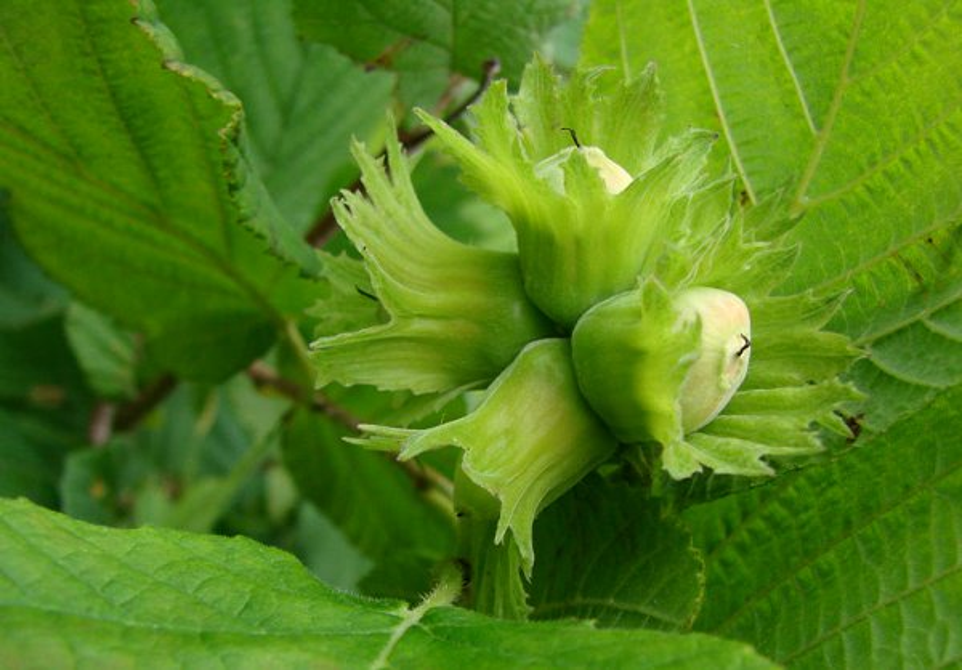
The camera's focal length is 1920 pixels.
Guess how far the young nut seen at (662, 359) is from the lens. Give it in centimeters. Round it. 19 cm.
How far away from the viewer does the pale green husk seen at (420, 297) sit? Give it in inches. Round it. 8 in.
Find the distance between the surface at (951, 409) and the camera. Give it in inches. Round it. 8 in.
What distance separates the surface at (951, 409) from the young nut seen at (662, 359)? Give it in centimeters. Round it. 4 cm.
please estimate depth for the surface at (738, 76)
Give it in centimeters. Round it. 23 cm.
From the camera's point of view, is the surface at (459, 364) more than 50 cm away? No.
